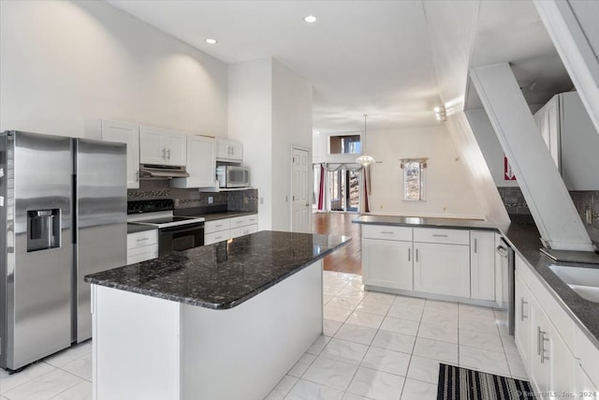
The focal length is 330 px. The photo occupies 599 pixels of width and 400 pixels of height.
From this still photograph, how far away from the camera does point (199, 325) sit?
5.08 feet

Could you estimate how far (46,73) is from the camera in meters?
3.01

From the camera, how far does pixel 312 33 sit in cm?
414

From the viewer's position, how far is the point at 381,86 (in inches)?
251

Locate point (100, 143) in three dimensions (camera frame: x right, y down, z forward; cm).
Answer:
(-174, -49, 285)

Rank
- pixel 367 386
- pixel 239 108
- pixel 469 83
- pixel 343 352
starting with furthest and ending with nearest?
pixel 239 108
pixel 469 83
pixel 343 352
pixel 367 386

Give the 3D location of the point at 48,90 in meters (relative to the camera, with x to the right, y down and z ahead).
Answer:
(-2.34, -1.02, 3.03)

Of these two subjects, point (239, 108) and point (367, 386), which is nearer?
point (367, 386)

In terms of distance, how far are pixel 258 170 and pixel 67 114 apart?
2.49 m

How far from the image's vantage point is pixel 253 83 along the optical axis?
5059mm

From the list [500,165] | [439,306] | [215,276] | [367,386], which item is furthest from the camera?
[500,165]

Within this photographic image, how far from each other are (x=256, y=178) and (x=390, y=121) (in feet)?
20.6

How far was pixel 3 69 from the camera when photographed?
273cm

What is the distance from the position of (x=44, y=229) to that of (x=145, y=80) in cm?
220

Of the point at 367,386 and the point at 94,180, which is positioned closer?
the point at 367,386

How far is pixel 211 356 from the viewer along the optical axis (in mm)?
1622

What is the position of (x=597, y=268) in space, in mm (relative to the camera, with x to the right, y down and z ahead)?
(1817, 416, 1985)

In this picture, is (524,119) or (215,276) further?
(524,119)

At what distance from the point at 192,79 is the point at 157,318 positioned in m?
3.95

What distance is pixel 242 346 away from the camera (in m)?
1.86

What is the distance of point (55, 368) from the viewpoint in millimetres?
2426

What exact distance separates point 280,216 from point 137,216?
212cm

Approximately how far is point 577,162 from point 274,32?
347 centimetres
